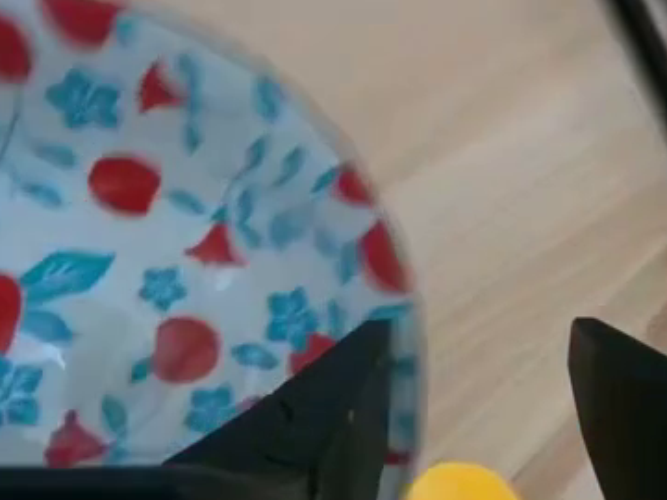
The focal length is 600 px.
Need depth of point (656,450) from the camera. Use inches. Roughly is fine.
roughly 3 in

Tell me the distance from the viewpoint to point (641,363). Use inches. Roughly is fine.
roughly 3 in

Which one is deeper in the image, point (540,386) or point (627,182)?
point (540,386)

the camera and point (430,110) more than 4 in apart? (yes/no)
yes

Point (447,491) is it farther from camera than point (523,254)? (yes/no)
yes

So how far is point (540,386) from point (523,254)? Use inches. Roughly is fine.
roughly 8 in

